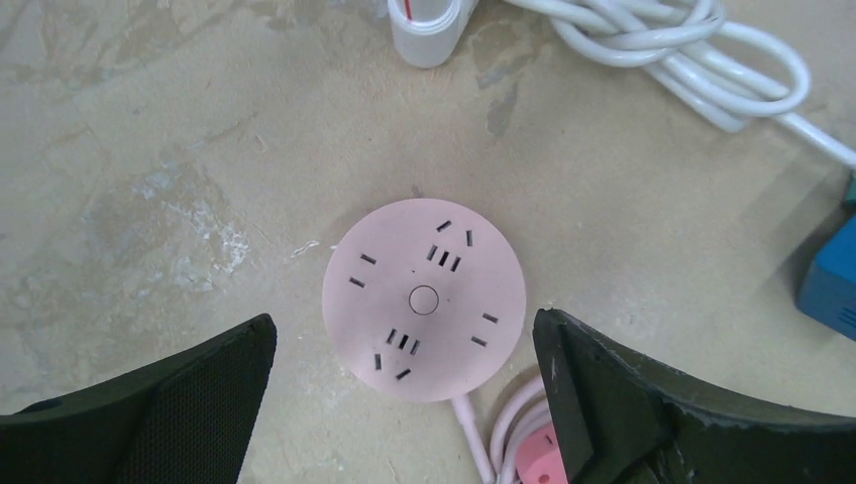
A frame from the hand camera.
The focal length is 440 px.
Would a block dropped immediately to the image-right of the blue cube socket at (828, 291) crowd the space between the blue cube socket at (828, 291) and the white adapter at (429, 20)? No.
To move the blue cube socket at (828, 291) away from the middle of the image, do I slide it left or right? Right.
